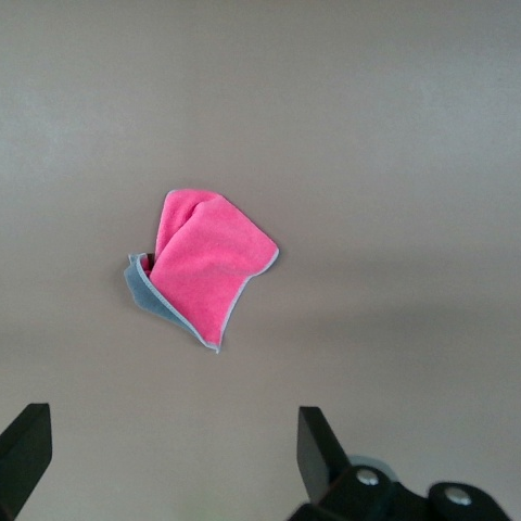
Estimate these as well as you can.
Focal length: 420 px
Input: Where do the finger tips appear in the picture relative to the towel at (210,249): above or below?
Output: below
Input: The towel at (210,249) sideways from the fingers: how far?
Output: 1.8 centimeters to the right
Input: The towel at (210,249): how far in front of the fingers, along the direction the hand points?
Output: 37.3 centimeters
